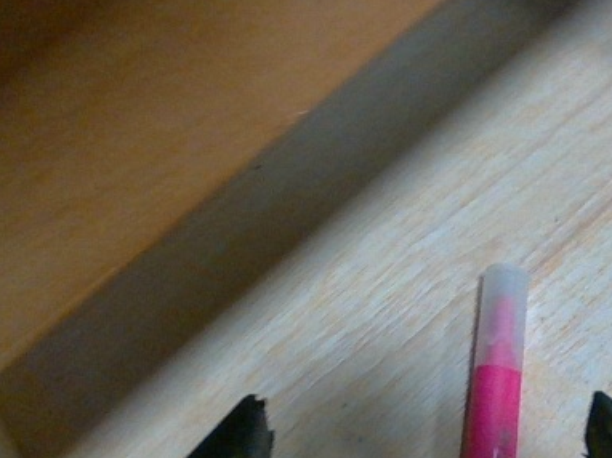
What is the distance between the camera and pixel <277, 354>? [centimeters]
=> 23 centimeters
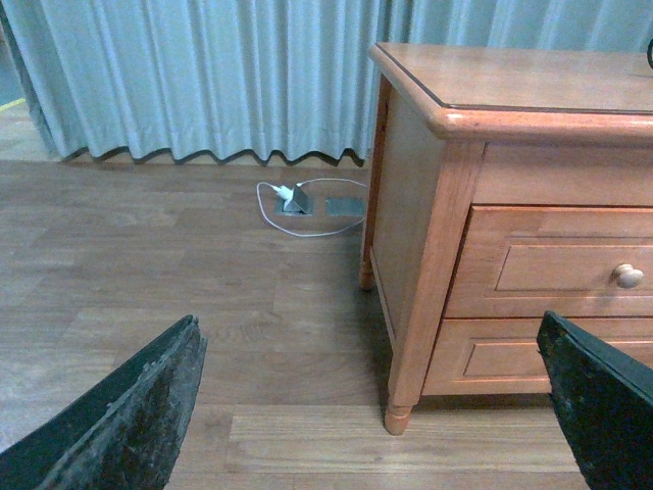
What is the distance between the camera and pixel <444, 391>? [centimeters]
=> 57 centimeters
